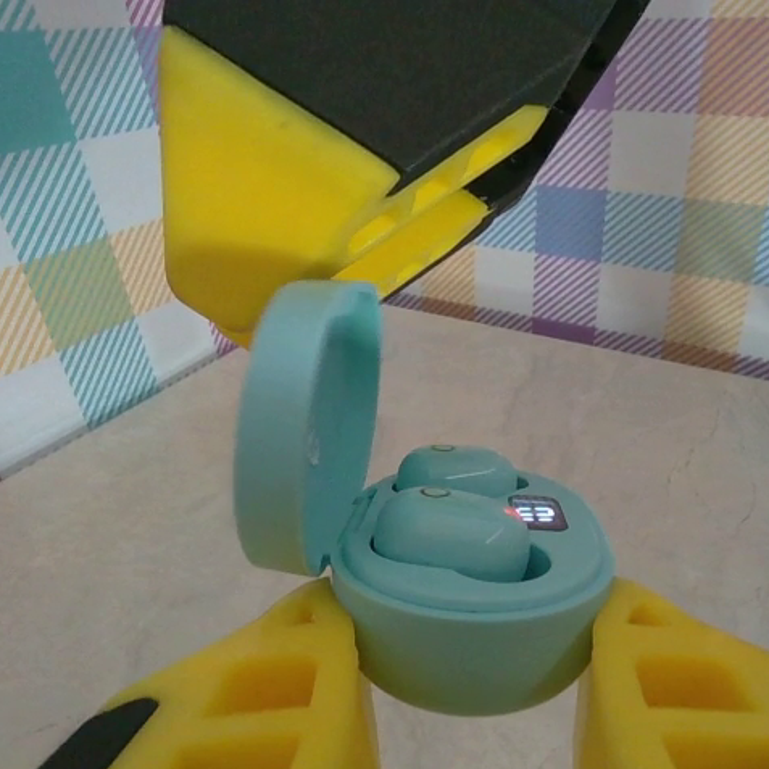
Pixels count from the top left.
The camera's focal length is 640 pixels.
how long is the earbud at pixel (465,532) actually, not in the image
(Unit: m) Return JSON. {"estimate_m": 0.020}
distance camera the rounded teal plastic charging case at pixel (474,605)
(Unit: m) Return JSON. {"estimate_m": 0.071}
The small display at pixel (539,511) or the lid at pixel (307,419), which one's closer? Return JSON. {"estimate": "lid"}
